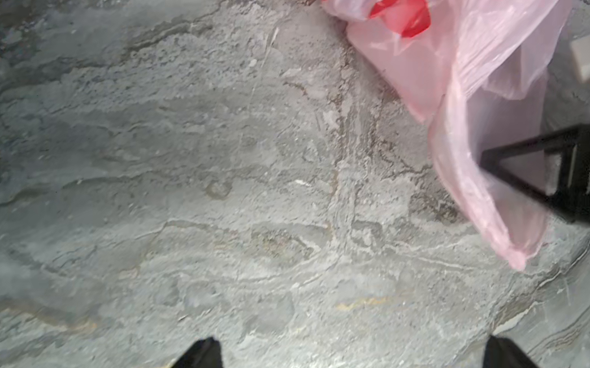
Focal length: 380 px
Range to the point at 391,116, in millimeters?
281
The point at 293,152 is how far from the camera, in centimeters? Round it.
25
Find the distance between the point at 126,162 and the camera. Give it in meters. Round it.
0.22
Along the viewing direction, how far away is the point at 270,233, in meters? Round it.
0.24
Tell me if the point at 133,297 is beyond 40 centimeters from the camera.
no
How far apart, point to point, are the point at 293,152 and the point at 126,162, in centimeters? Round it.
9
